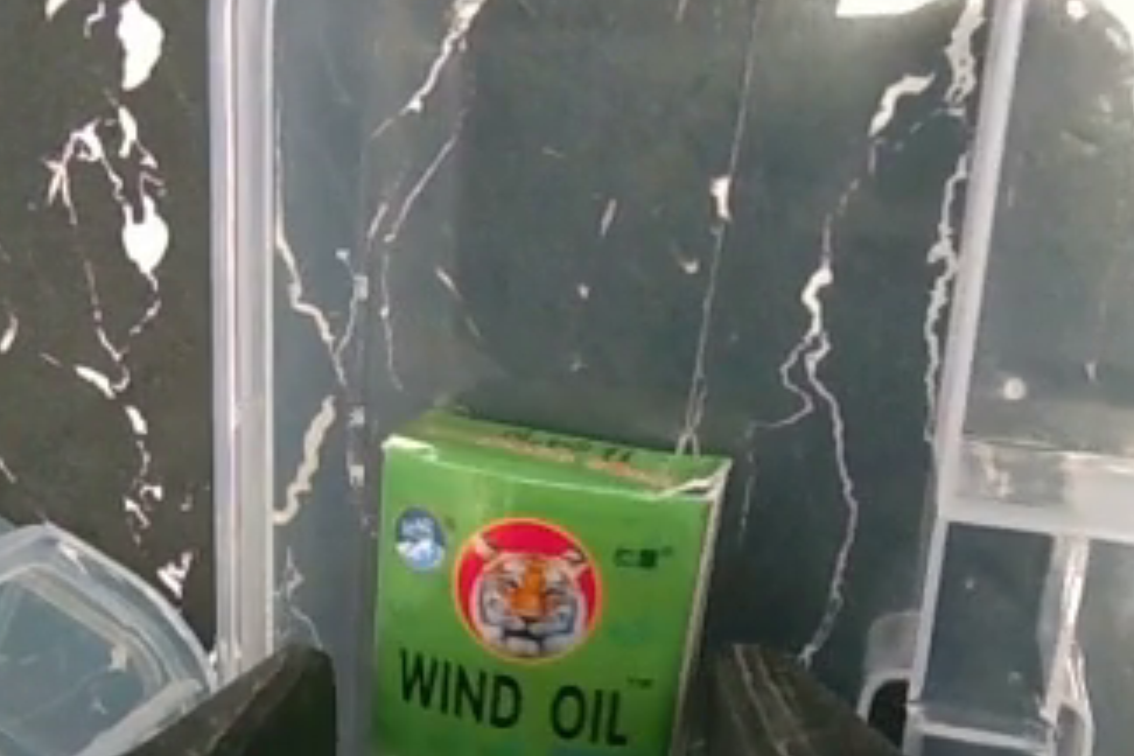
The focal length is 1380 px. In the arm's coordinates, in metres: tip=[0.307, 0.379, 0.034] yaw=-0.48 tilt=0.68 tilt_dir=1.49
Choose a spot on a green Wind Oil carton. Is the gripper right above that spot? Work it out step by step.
Green Wind Oil carton: pixel (544, 558)
Spot straight below the gripper: (515, 671)
Error right in the picture ≈ 0.006 m
Error up in the picture ≈ 0.016 m
Picture right, in the arm's axes = (cos(yaw), sin(yaw)) = (cos(-0.48), sin(-0.48)) = (0.887, -0.462)
Picture up, in the arm's axes = (-sin(yaw), cos(yaw)) = (0.462, 0.887)
Move = error right * picture right + error up * picture up = 0.006 * (0.887, -0.462) + 0.016 * (0.462, 0.887) = (0.013, 0.011) m
Target = tip + move = (0.307, 0.379) + (0.013, 0.011) = (0.320, 0.390) m
Length of the move = sqrt(0.013^2 + 0.011^2) = 0.017 m
Lined up (within 0.02 m)? 0.017 < 0.02, so yes
